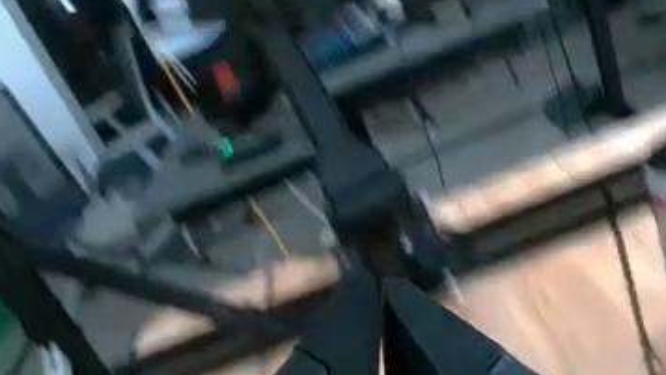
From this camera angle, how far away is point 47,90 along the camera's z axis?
3.444 meters

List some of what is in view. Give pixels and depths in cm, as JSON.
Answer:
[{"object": "thin black rod", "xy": [637, 306], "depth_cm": 47.5}]

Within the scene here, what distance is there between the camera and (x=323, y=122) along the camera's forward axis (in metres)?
0.632

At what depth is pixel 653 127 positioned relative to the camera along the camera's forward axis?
75.7 centimetres

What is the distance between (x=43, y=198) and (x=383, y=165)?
9.553ft

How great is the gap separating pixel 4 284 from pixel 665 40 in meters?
3.272

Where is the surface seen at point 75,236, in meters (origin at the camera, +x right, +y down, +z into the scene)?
(-1.310, 0.247, 3.075)

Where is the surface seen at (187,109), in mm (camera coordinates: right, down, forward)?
(-718, -387, 3001)

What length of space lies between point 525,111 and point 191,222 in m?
2.327

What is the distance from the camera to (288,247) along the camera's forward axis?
2.682 metres

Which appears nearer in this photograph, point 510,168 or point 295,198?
point 510,168

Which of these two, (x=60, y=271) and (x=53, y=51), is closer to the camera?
(x=60, y=271)

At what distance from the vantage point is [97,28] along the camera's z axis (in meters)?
3.347

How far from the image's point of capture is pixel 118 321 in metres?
2.666

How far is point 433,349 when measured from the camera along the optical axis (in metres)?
0.075

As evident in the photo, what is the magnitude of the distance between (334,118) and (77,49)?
126.40 inches

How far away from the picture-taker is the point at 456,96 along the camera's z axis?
3572 millimetres

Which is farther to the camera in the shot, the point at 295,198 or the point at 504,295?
the point at 295,198
